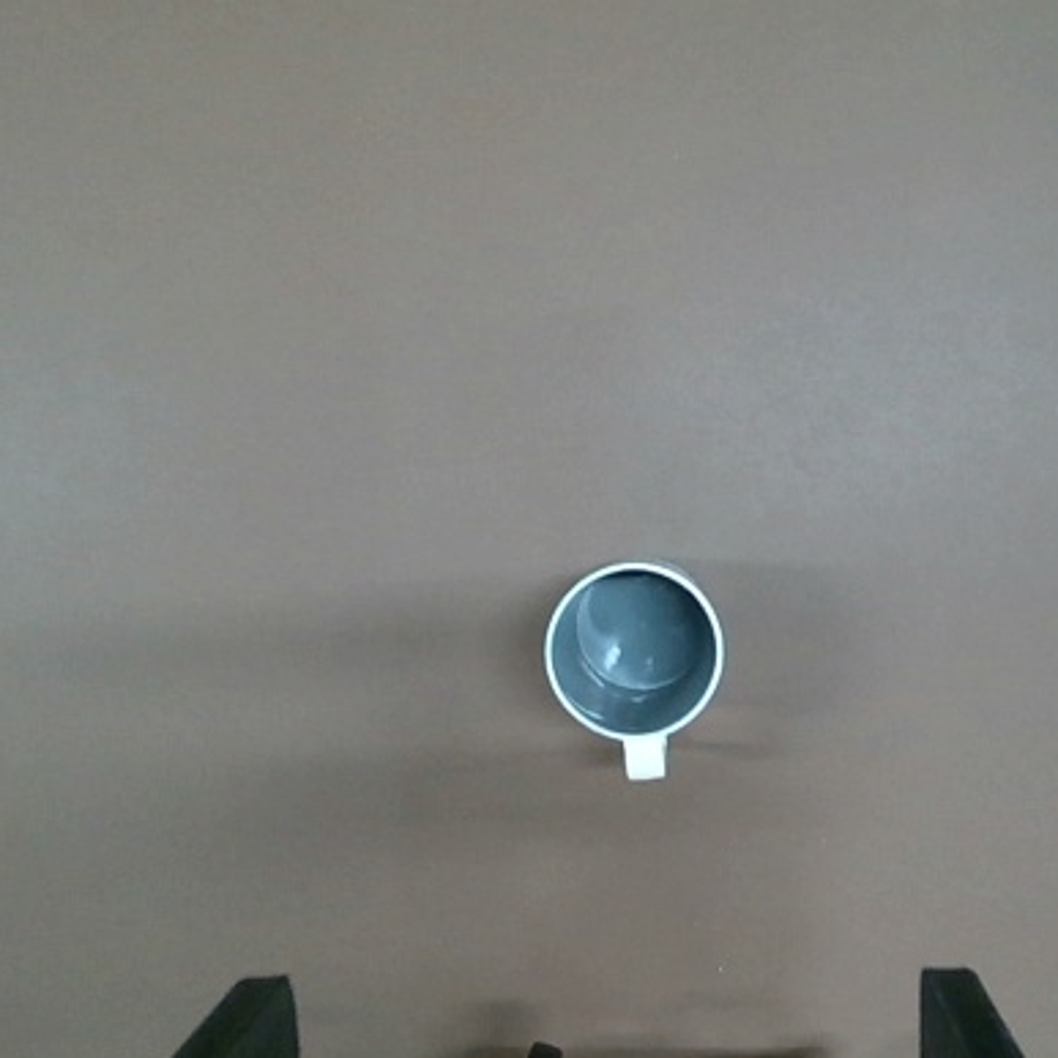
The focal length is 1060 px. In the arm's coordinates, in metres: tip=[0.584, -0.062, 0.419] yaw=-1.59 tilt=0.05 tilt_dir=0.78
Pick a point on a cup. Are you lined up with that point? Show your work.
Cup: pixel (638, 646)
Going straight down, the gripper lands at: (677, 651)
Error right in the picture ≈ -0.021 m
Error up in the picture ≈ 0.003 m
Picture right, in the arm's axes = (cos(yaw), sin(yaw)) = (cos(-1.59), sin(-1.59)) = (-0.019, -1.000)
Picture up, in the arm's axes = (-sin(yaw), cos(yaw)) = (1.000, -0.019)
Move = error right × picture right + error up × picture up = -0.021 × (-0.019, -1.000) + 0.003 × (1.000, -0.019) = (0.003, 0.021) m
Goal = tip + move = (0.584, -0.062) + (0.003, 0.021) = (0.587, -0.041) m
Distance to move = √(0.003² + 0.021²) = 0.021 m
Lined up (within 0.02 m)? 0.021 ≥ 0.02, so no
